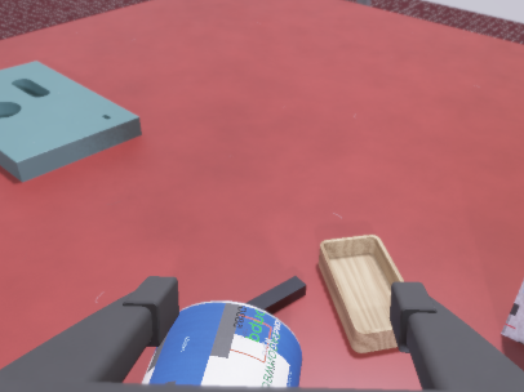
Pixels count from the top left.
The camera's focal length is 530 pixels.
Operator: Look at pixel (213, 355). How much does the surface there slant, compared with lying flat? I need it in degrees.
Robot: 1°.
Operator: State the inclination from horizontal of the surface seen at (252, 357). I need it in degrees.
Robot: 25°.
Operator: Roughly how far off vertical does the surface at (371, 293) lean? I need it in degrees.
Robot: 90°.
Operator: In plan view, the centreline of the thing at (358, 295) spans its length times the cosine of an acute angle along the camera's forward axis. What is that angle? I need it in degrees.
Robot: 11°.
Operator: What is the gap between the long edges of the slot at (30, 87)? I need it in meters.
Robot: 0.017 m.
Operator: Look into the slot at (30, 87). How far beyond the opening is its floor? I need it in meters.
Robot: 0.014 m.
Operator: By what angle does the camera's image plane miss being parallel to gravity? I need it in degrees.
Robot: 35°.
